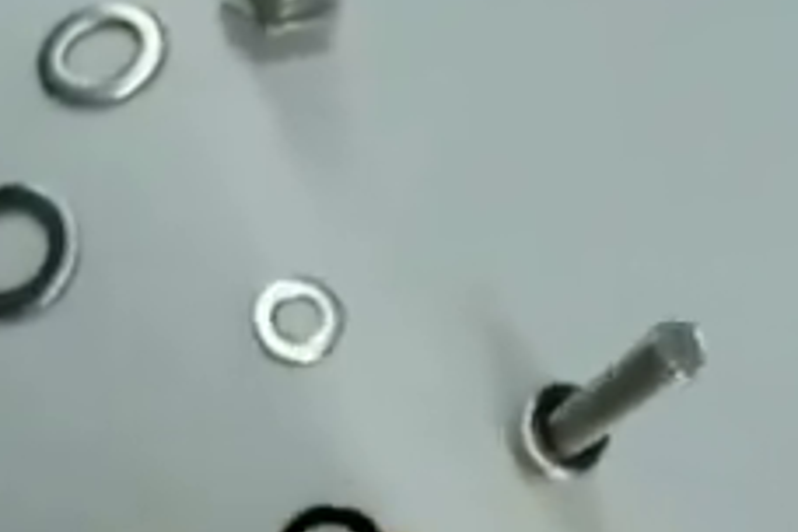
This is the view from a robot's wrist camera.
width of the small silver metal washer at (x=313, y=348), in cm? A rough figure will do.
Answer:
The small silver metal washer at (x=313, y=348) is approximately 2 cm in width.
In this picture, how far from the camera is the small silver metal washer at (x=313, y=348), in cm? A rough figure will do.
Answer:
The range from the camera to the small silver metal washer at (x=313, y=348) is 16 cm.
